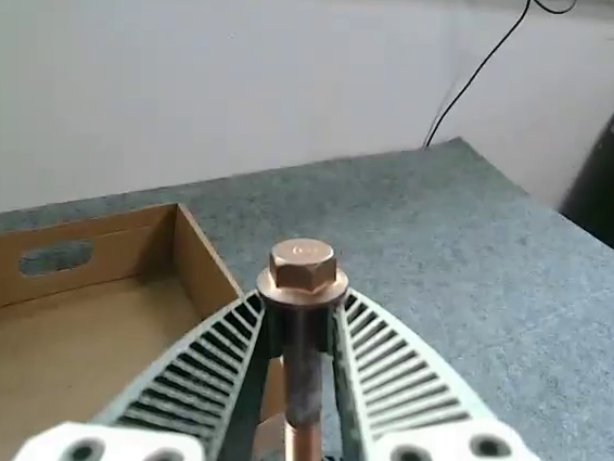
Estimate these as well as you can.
From this vantage point, how far off is the surface at (525, 28)? Answer in centimeters. Roughly is fine.

69 cm

The surface at (71, 286) nearer to the lens than the surface at (509, 60)?

yes

Compare the depth of the surface at (375, 115) and the surface at (286, 248); which is closer to the camera?

the surface at (286, 248)

Is the gap between the camera and the surface at (550, 350) smaller than 30 cm?

no

Tell me how far into the scene the surface at (99, 186) sits, measured from the camera. Answer in centimeters. Roughly is fine.

46 cm

